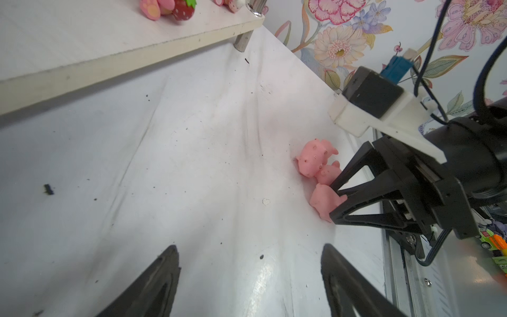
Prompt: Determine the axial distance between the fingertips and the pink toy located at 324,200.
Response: 4.2 in or so.

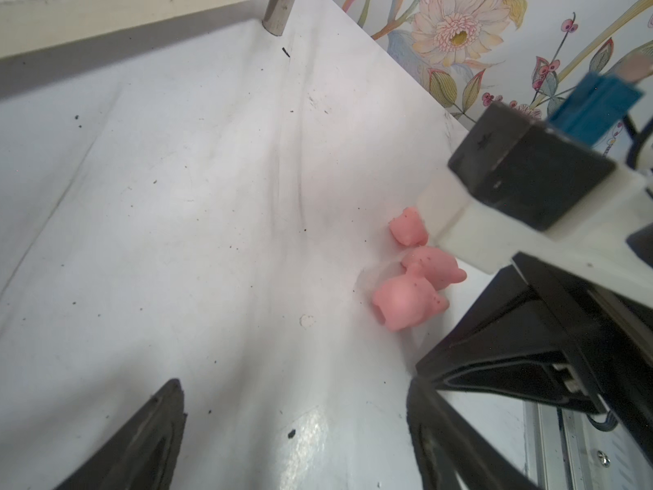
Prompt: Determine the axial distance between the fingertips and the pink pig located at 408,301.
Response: 2.8 in or so.

